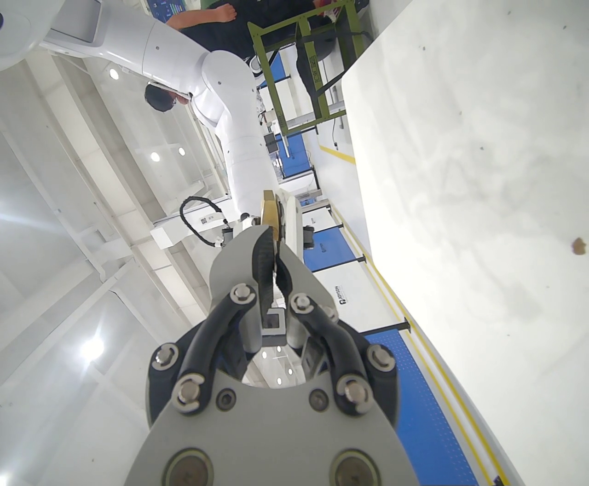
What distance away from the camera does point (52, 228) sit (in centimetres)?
259.4

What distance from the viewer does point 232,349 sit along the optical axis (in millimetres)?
80

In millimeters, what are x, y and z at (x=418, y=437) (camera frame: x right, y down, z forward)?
(1069, 1469, 1563)

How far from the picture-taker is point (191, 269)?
15.702 ft

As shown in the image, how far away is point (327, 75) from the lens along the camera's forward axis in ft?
8.192

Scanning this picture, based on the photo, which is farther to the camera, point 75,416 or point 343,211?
point 343,211

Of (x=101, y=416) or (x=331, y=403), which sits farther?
(x=101, y=416)

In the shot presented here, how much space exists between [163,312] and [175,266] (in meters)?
0.875

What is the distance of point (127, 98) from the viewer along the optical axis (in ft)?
12.658

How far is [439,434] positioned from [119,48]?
2.585 m

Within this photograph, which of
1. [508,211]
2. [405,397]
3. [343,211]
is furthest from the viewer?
[343,211]

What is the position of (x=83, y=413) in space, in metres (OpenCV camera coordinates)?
(-2.357, 2.028, 2.403)

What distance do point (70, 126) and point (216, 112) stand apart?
4.149 meters

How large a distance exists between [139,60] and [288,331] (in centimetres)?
45.9

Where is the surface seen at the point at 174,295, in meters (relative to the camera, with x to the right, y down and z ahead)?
(-2.021, 0.979, 4.247)

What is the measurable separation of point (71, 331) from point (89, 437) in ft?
4.344

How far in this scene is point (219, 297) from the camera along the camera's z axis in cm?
9.1

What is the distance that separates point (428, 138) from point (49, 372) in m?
3.691

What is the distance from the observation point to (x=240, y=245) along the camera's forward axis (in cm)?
11.2

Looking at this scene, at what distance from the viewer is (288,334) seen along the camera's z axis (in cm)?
9.2

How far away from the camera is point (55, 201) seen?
272.6 centimetres

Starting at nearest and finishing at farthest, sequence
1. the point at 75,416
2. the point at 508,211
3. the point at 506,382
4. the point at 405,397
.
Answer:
the point at 508,211
the point at 506,382
the point at 405,397
the point at 75,416

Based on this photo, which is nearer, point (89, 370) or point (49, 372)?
point (49, 372)
